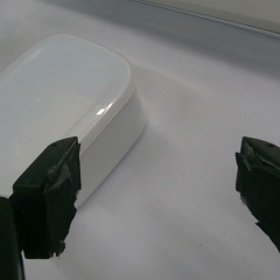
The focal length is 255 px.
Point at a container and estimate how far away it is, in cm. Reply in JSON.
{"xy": [48, 105], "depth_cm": 17.5}
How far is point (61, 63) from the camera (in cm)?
19.3
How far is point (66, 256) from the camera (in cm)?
18.7
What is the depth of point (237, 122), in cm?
20.3
